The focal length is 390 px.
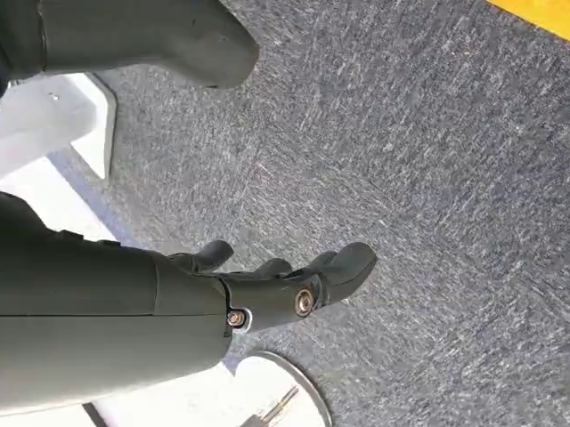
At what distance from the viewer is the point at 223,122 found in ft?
2.88

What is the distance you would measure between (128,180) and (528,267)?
3.604 ft

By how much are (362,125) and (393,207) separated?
15.3 cm

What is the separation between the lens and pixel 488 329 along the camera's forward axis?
65.7 cm

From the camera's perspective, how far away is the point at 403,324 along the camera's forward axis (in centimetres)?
76.0

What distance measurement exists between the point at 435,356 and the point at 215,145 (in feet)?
2.14

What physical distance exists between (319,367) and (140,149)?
0.79 m

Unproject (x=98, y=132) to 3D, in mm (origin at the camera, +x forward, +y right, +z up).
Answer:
(1188, -589, 255)

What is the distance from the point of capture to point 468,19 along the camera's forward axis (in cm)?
52.3

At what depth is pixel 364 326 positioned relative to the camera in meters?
0.82

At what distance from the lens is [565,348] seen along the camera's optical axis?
0.59m

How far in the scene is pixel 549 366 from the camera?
616mm

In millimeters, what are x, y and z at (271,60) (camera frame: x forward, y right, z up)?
(741, -27, 296)

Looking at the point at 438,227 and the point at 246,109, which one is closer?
the point at 438,227

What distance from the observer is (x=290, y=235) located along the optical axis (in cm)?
86.7

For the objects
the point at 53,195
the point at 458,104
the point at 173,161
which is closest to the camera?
the point at 458,104

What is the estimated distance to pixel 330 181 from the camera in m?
0.75

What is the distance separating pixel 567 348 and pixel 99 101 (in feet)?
4.07

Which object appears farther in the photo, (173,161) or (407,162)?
(173,161)

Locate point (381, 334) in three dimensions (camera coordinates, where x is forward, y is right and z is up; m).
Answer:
(0.803, 0.199, -0.250)

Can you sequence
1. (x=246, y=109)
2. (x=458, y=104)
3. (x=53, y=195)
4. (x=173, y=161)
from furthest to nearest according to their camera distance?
1. (x=53, y=195)
2. (x=173, y=161)
3. (x=246, y=109)
4. (x=458, y=104)

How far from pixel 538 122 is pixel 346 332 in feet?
1.82

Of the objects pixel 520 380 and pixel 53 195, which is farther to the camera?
pixel 53 195
